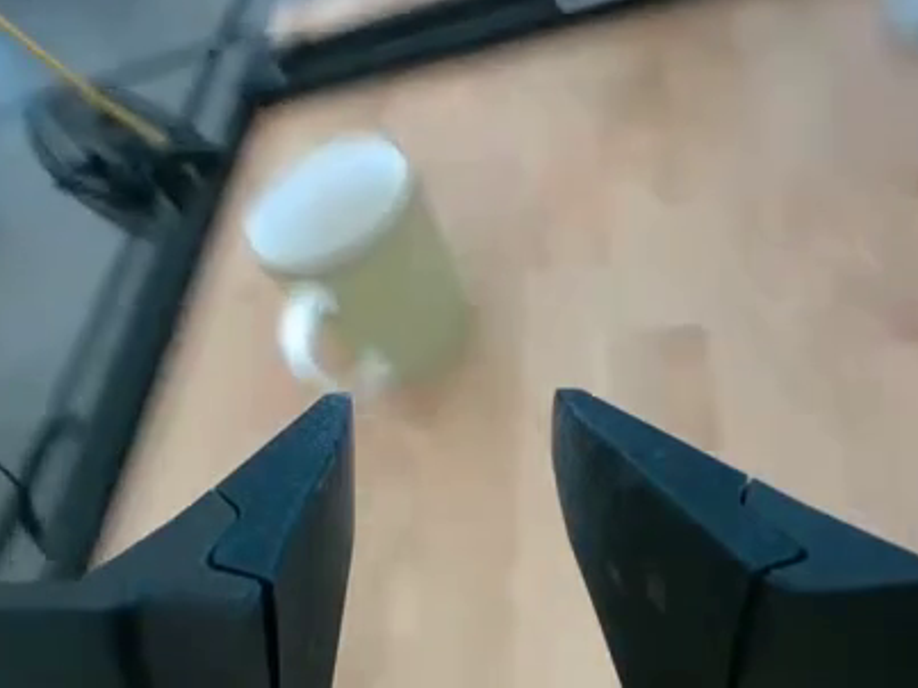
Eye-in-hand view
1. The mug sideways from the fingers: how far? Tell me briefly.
Just about 29mm left.
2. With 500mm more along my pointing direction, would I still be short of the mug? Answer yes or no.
no
